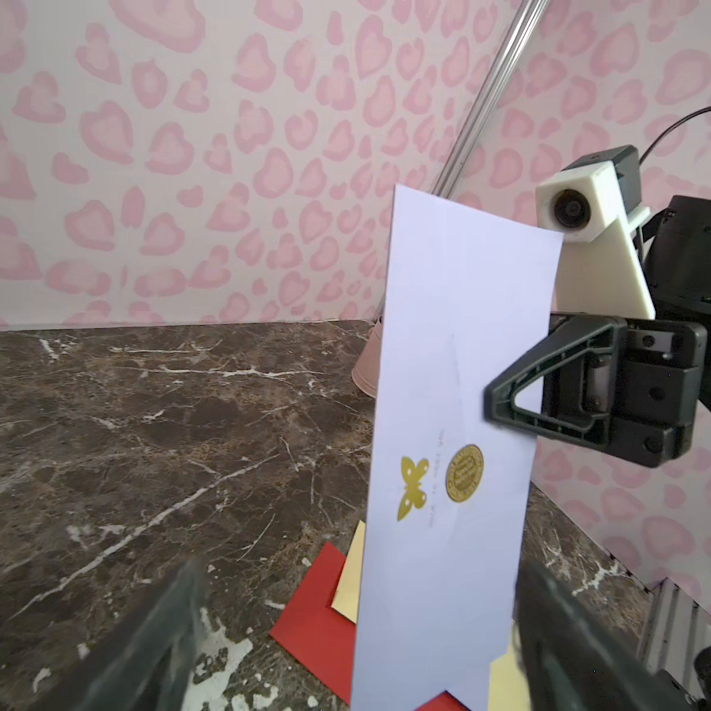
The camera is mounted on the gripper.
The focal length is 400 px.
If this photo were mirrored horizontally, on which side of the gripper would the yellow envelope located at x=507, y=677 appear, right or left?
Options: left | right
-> left
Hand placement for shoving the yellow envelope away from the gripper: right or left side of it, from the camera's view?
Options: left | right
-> left
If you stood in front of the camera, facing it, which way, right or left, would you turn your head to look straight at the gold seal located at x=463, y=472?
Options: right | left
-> left
